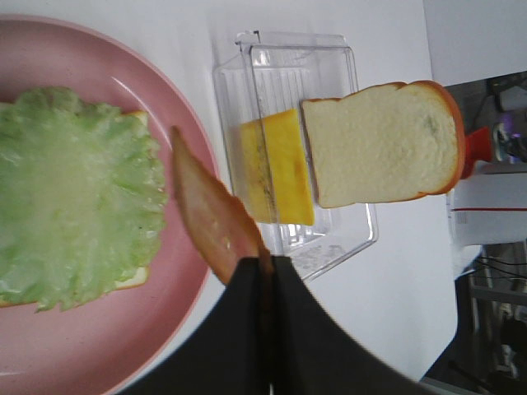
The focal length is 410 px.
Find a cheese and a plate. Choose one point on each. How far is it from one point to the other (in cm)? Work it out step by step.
Cheese: at (291, 202), depth: about 27.8 cm
Plate: at (83, 350), depth: about 23.6 cm
Difference in the image plane: about 14.8 cm
Depth difference = 27.8 - 23.6 = 4.2 cm
Distance = sqrt(difference in the image plane^2 + depth difference^2) = sqrt(14.8^2 + 4.2^2) = 15.4 cm
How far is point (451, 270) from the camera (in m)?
0.633
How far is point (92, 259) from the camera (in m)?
0.221
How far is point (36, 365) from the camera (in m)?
0.219
